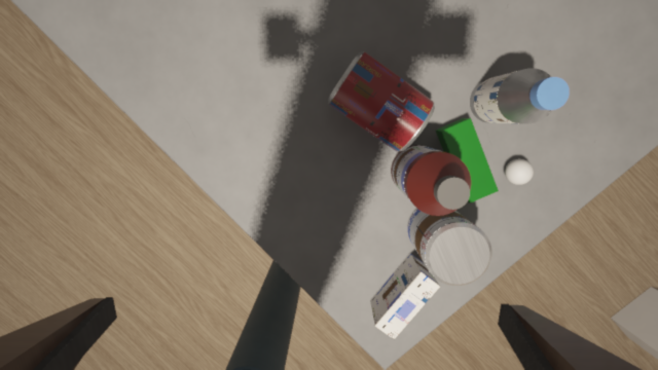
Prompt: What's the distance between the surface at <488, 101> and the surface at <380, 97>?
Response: 4.9 inches

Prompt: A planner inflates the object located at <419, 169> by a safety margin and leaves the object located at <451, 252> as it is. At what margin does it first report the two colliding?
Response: 0.6 inches

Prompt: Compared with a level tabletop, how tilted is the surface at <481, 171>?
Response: 0 degrees

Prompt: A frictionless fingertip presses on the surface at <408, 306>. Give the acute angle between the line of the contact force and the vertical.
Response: 0 degrees

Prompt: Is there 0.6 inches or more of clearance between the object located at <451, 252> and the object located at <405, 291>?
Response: No

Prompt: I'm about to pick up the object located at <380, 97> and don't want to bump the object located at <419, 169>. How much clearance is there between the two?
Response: 0.2 inches

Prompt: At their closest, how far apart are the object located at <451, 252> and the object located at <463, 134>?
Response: 0.7 inches

